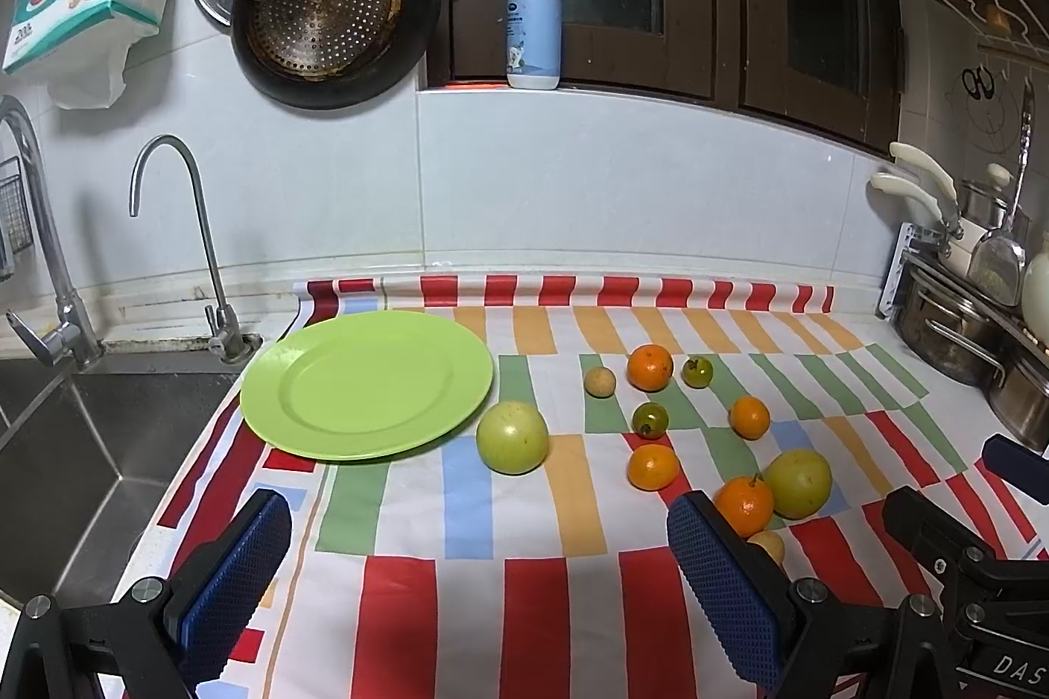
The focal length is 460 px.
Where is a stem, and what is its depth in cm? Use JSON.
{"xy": [754, 482], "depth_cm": 24.2}
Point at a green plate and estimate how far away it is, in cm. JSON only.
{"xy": [366, 381], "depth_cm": 39.7}
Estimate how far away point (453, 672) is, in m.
0.189
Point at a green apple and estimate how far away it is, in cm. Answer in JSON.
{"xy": [512, 436], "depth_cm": 29.3}
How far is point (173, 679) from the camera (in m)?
0.043
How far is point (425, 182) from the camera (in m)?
0.477
